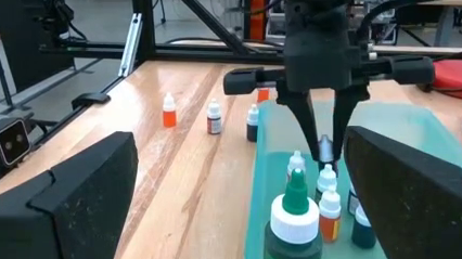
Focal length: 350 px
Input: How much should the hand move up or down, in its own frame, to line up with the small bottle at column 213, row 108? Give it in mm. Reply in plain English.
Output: In the end effector's frame, the vertical correction needed to align with the small bottle at column 213, row 108 is 150 mm down.
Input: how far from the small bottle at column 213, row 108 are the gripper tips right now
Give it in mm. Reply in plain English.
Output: The distance from the fingertips to the small bottle at column 213, row 108 is 371 mm.
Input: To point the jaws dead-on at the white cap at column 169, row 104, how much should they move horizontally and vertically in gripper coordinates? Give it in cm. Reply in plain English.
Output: The alignment correction needed for the white cap at column 169, row 104 in the gripper's own frame is 6.4 cm left and 15.1 cm down.
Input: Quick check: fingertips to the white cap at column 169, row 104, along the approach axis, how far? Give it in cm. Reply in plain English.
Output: Ignoring sideways offset, the white cap at column 169, row 104 is ahead of the fingertips along the tool axis by 35.6 cm.
